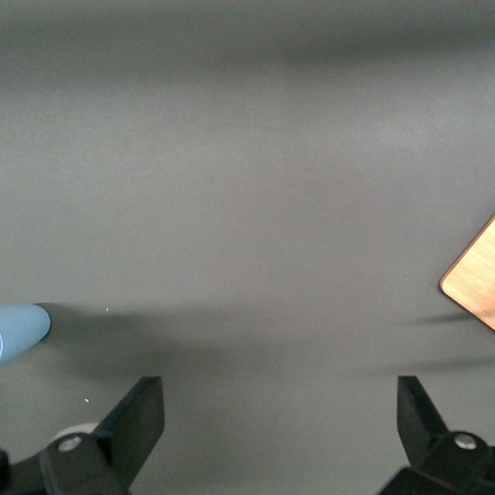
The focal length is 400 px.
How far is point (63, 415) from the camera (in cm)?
61.4
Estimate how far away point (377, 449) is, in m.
0.588
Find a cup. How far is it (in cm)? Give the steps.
Location: (8, 337)
Opposite edges: (4, 306), (10, 360)
Apparent size = sqrt((10 - 4)^2 + (360 - 306)^2) = 54 px
Actual size: about 7.0 cm
Distance = focal length * actual size / apparent size = 400 * 7.0 / 54 = 51.9 cm
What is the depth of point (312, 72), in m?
0.513
